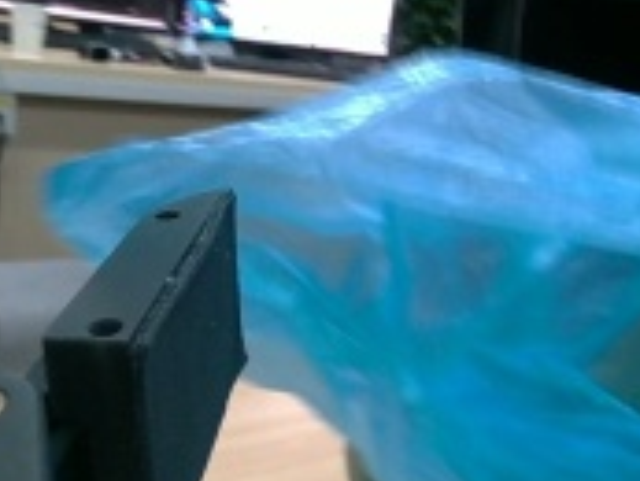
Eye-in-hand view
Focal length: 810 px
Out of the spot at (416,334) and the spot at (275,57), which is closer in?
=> The spot at (416,334)
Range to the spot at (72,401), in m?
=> About 0.07m
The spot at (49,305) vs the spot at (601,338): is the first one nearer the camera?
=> No
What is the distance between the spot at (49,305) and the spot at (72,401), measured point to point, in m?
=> About 2.34m
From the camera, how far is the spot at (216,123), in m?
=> About 1.79m
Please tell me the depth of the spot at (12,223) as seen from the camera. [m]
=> About 1.64m
